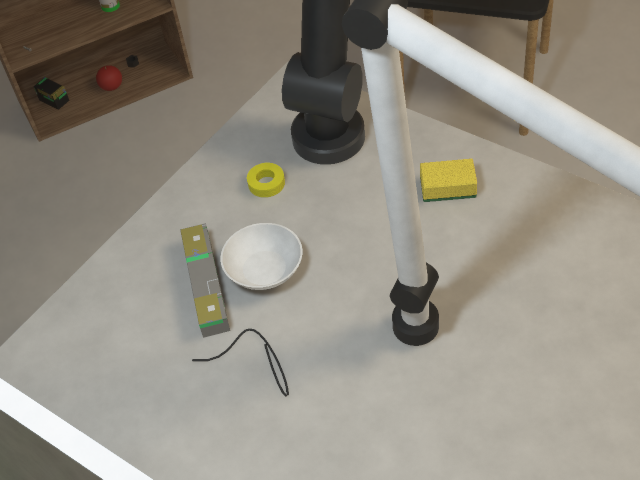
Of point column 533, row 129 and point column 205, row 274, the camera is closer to point column 533, row 129.
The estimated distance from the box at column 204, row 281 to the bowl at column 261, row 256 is 0.11 meters.
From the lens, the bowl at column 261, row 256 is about 1.62 meters away.
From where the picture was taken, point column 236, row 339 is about 1.52 meters away.
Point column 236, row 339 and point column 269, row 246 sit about 0.18 meters from each other.
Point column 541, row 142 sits 2.99 meters from the camera.
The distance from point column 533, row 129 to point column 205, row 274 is 0.70 meters.
